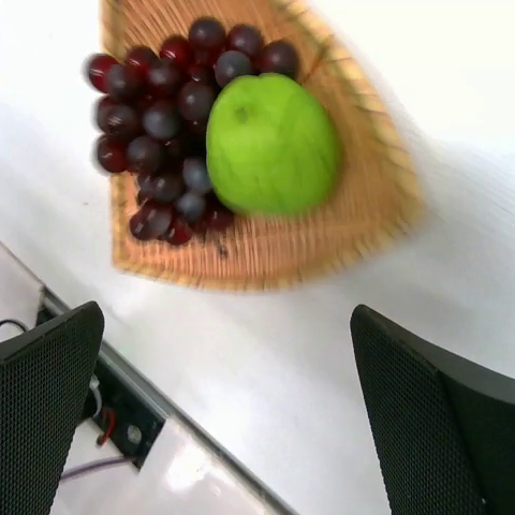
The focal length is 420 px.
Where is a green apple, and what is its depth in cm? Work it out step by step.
Pixel: (274, 143)
Endpoints: (269, 214), (278, 73)
Size in pixels = sqrt((278 - 269)^2 + (214 - 73)^2) = 141 px
Real size: about 6.9 cm
Distance from the camera = focal length * real size / size in pixels = 420 * 6.9 / 141 = 20.6 cm
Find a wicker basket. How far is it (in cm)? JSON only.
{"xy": [308, 246], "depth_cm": 26.5}
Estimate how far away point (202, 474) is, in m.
0.420
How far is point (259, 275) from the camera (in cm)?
28.8
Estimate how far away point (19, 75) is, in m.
0.400
